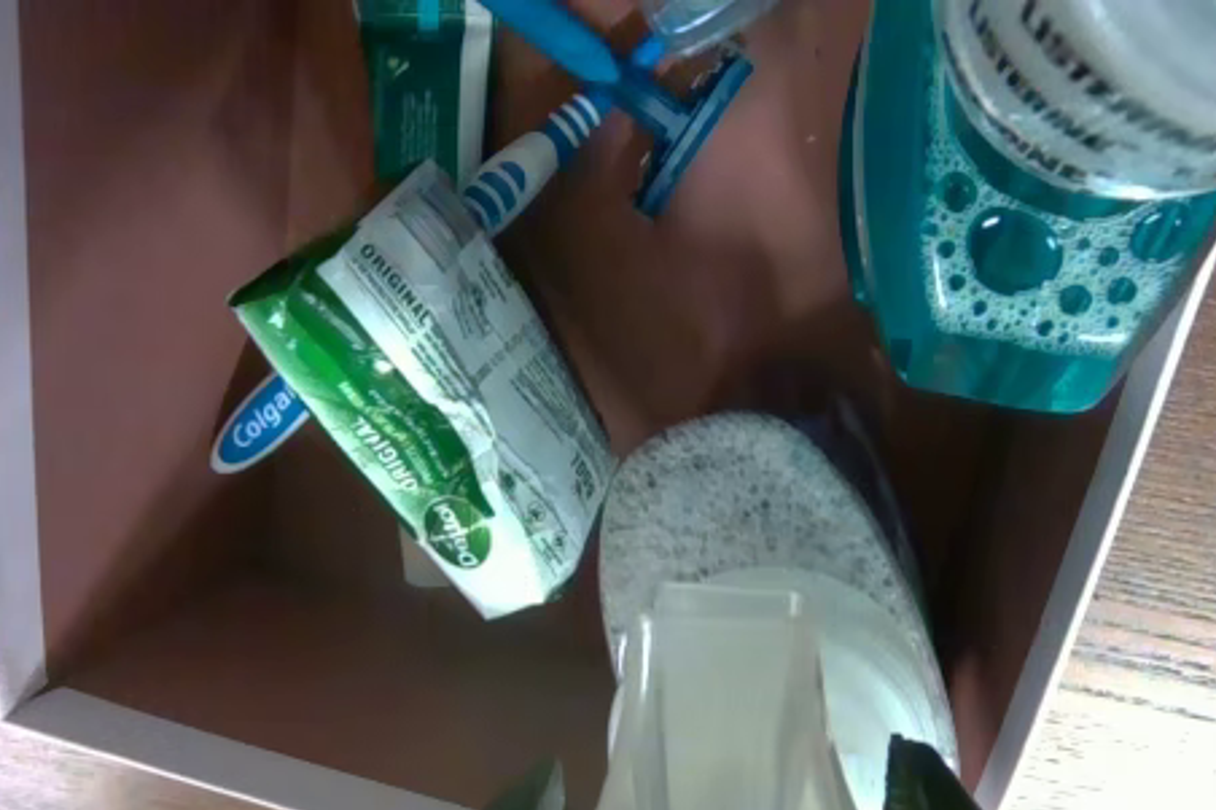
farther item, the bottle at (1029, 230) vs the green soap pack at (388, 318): the green soap pack
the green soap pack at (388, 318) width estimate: 5 cm
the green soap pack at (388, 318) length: 8 cm
